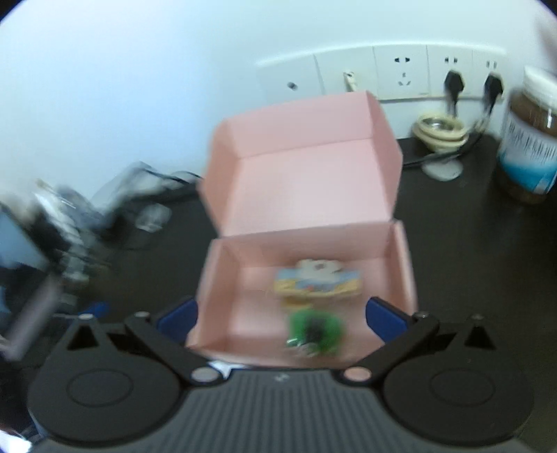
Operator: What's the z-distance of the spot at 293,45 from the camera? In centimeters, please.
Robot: 28.8 centimeters.
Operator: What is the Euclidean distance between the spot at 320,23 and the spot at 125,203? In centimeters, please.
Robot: 50.3 centimeters.
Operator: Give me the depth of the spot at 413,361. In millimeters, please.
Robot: 57 millimeters.
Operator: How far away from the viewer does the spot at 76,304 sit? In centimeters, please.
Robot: 35.0 centimeters.
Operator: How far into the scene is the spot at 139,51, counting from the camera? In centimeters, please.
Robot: 28.3 centimeters.
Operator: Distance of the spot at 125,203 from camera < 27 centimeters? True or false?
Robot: False.
